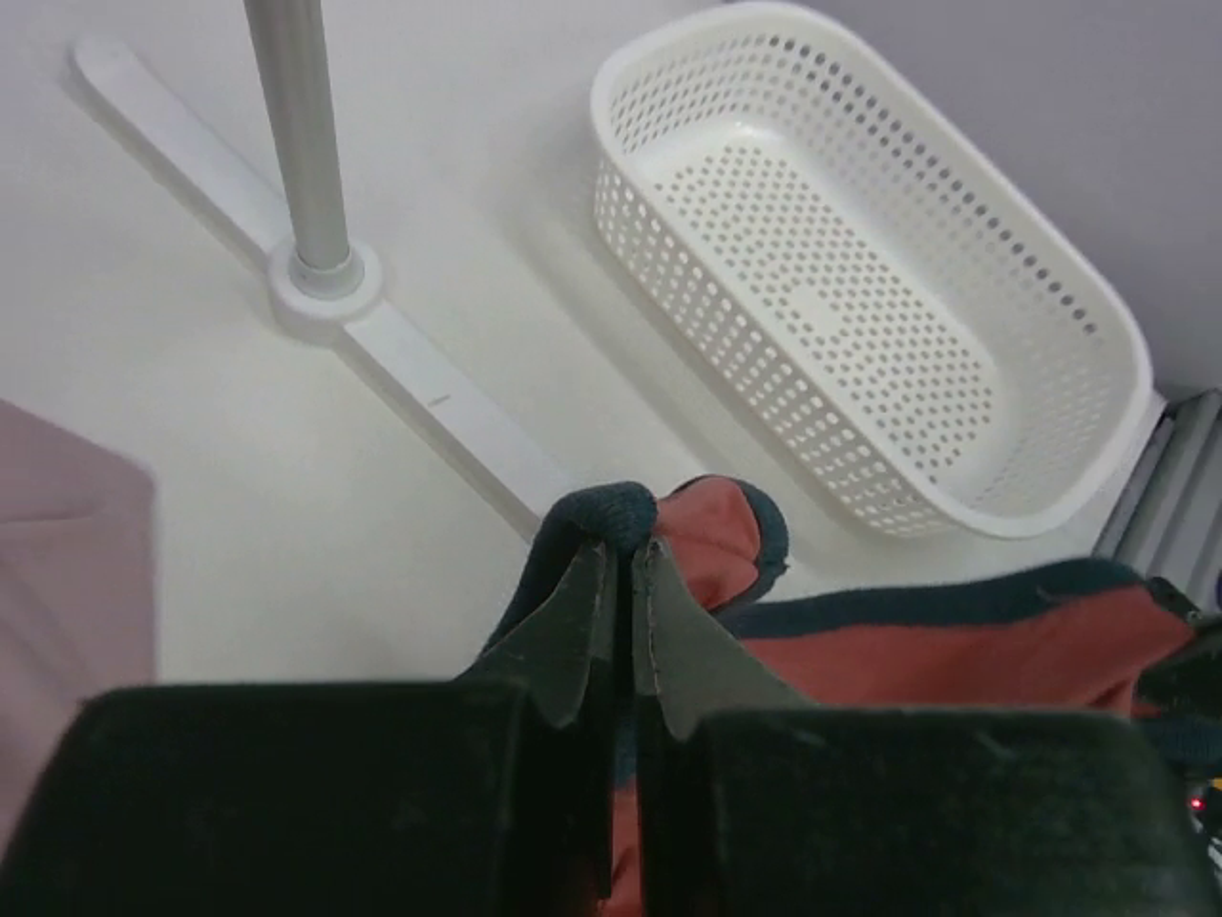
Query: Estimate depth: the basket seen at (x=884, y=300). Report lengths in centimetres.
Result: 53.0
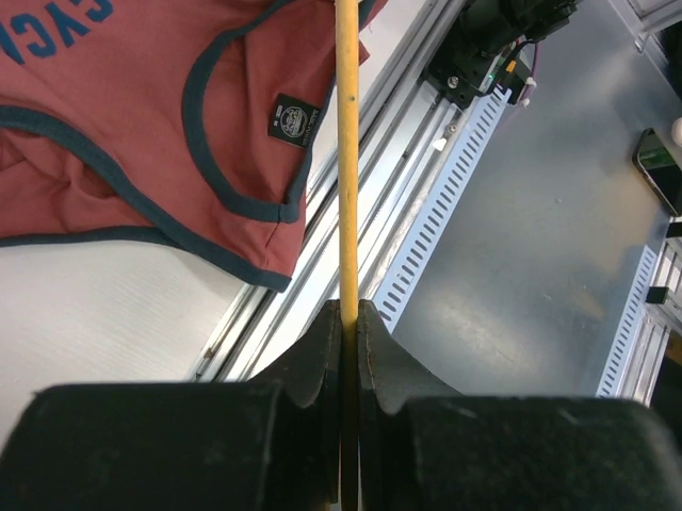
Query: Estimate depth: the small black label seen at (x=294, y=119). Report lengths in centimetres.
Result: 36.3
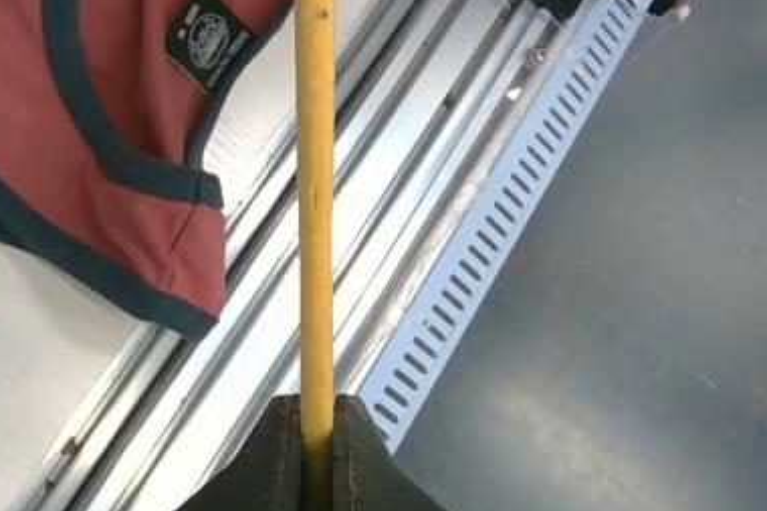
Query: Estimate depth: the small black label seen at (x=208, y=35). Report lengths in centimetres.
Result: 38.0
